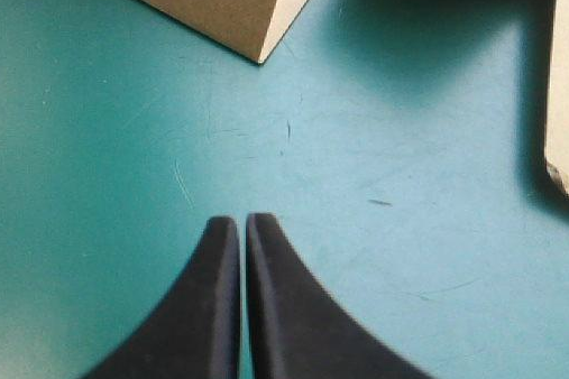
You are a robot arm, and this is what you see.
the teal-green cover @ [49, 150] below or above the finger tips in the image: Above.
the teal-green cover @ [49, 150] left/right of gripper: Left.
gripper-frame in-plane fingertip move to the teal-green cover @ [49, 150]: Left by 8 cm, then down by 4 cm.
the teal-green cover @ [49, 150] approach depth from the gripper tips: 13 cm.
